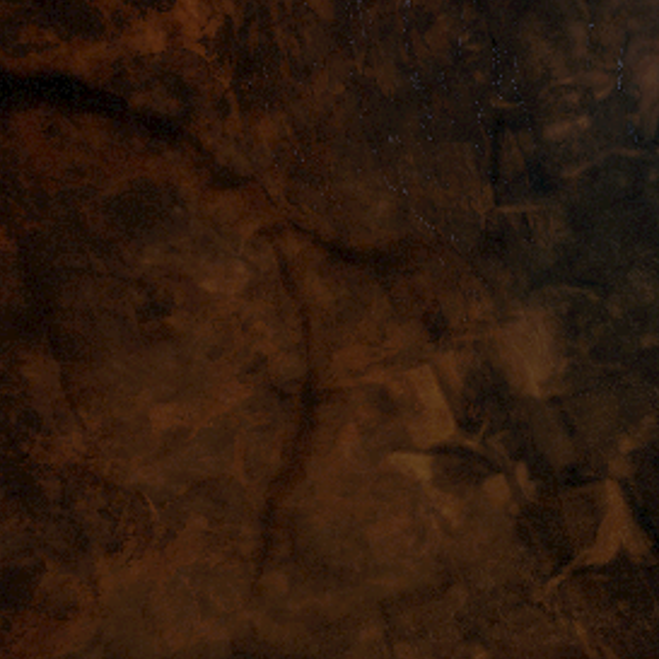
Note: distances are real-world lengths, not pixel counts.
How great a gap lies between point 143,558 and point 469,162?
106 inches

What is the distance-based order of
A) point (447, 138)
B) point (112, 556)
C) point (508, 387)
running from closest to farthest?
point (112, 556)
point (508, 387)
point (447, 138)

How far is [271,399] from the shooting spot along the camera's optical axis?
2787mm

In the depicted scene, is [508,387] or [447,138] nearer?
[508,387]

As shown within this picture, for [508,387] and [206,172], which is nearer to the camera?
[206,172]

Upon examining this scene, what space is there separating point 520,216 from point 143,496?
9.15 feet

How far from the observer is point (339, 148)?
3.30 m

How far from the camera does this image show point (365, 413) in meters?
2.80

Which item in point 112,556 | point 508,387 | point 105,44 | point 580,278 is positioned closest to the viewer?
point 105,44

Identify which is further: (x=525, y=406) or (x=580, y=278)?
(x=580, y=278)

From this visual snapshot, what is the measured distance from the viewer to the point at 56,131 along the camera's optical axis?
242 centimetres

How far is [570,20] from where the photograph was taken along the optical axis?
5035 millimetres

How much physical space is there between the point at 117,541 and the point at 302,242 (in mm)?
1185

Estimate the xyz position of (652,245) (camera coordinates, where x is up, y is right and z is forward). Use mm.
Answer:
(567, 2151, 4930)

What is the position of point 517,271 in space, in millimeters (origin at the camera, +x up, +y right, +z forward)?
(321, 1064, 4267)

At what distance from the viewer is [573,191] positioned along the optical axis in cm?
546

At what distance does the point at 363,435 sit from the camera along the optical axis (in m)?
2.81

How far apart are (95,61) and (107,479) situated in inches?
49.7

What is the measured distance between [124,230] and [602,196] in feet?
13.0

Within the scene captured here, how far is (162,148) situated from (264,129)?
40cm

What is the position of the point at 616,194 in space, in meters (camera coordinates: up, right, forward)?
(1.00, 2.14, 5.59)

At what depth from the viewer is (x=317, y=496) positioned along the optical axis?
9.26 feet

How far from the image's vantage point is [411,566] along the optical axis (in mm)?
2843
